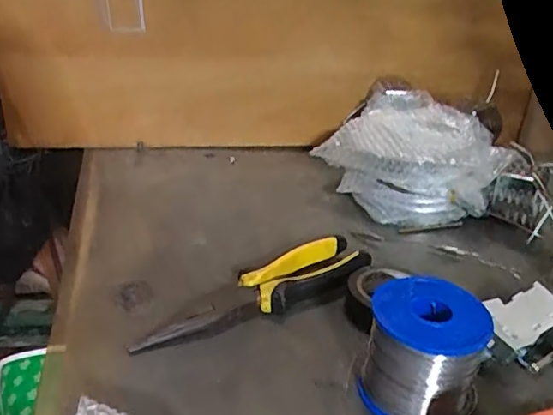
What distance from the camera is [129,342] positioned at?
1.169 feet

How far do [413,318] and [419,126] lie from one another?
306 mm

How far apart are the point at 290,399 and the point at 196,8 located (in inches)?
16.45

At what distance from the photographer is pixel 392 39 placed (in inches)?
25.22

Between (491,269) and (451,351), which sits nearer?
(451,351)

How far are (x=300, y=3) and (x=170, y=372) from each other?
18.75 inches

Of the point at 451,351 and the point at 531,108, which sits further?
the point at 531,108

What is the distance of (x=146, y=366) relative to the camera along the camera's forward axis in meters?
0.345

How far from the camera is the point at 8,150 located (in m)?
0.625

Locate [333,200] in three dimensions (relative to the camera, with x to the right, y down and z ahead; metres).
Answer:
(0.058, -0.007, 0.574)

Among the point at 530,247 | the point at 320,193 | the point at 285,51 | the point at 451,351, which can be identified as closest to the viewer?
the point at 451,351

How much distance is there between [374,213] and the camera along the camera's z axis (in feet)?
1.758

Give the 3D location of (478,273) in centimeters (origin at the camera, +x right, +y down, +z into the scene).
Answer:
(16.8, 5.5, 46.8)

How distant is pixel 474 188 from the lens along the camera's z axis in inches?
20.12

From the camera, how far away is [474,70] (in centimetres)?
69.8

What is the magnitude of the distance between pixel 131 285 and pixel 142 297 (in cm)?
1.4

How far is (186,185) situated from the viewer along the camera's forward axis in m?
0.549

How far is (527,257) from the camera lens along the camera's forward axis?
0.522 m

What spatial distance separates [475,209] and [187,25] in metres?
0.345

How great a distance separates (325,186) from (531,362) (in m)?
0.288

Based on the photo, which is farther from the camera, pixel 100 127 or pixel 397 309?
pixel 100 127

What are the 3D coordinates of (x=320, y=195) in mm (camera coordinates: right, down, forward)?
(45, -13, 583)

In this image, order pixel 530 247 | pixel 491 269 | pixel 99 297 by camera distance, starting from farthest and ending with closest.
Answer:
1. pixel 530 247
2. pixel 491 269
3. pixel 99 297
